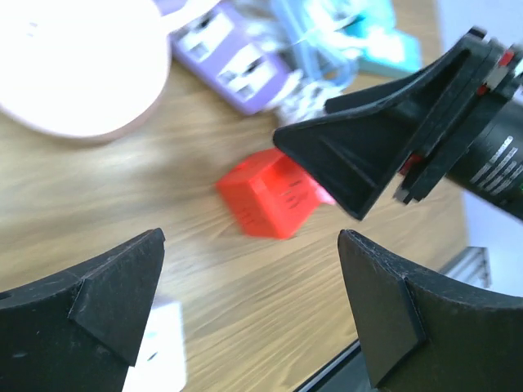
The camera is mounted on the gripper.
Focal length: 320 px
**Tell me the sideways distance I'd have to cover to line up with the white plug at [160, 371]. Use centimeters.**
Left 5.6 centimeters.

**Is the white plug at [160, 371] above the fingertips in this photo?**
No.

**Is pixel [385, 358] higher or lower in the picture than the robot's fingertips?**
Lower.

